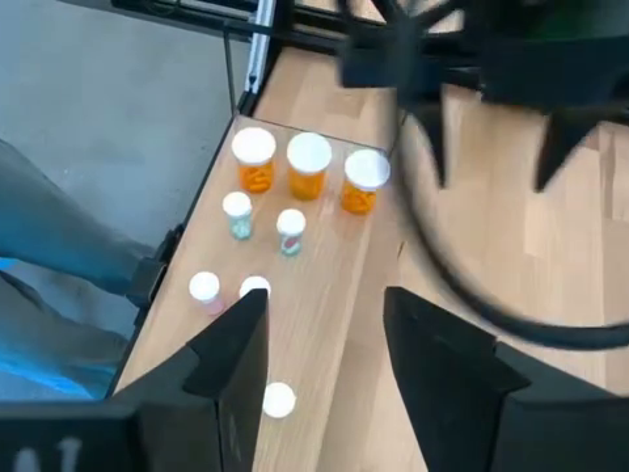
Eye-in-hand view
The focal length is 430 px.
Q: To guard the small bottle seen at (235, 202) against a sideways collision with the white cap seen at (366, 165), on which side of the small bottle seen at (235, 202) should a bumper go, right or left?
A: Right.
Q: Suppose the small bottle seen at (235, 202) stays put and the white cap seen at (366, 165) is blown toward it. Would the white cap seen at (366, 165) drift to the right in the photo?
A: No.
